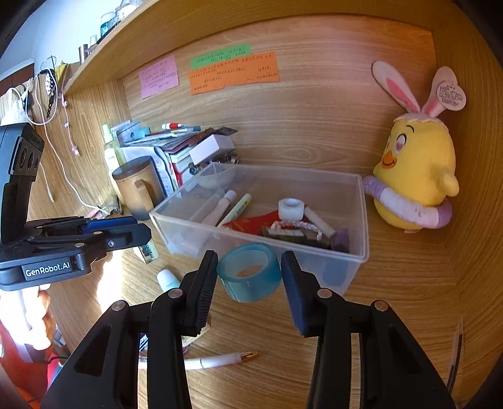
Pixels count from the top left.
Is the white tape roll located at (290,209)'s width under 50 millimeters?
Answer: Yep.
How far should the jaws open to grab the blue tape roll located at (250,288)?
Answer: 35 millimeters.
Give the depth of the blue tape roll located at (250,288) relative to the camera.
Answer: 106 millimeters.
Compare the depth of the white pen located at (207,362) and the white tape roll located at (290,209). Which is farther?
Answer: The white tape roll.
